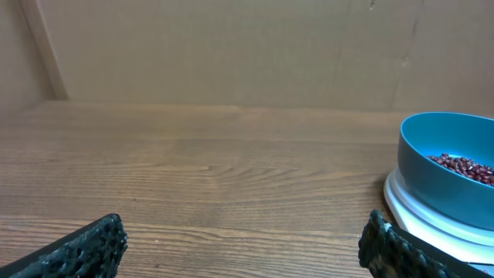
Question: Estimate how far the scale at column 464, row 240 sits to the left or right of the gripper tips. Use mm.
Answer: right by 223mm

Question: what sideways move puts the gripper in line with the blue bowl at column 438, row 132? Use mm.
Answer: right by 267mm

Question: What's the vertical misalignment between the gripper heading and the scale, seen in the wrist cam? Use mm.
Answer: down by 133mm

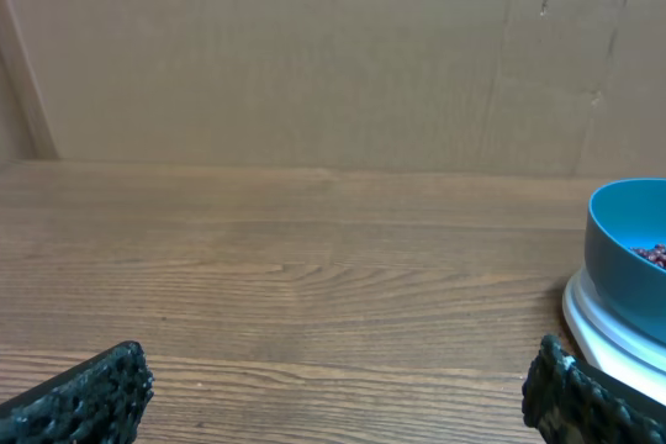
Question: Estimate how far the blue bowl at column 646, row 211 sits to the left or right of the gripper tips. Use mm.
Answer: right by 265mm

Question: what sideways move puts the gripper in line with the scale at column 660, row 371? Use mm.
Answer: right by 210mm

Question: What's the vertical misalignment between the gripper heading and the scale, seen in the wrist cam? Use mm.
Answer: down by 132mm

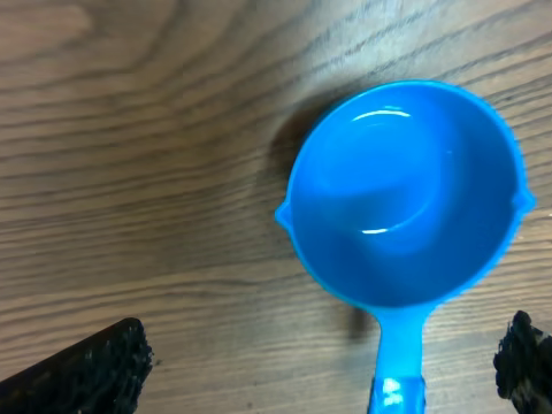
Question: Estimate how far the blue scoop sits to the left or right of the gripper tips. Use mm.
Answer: right by 38mm

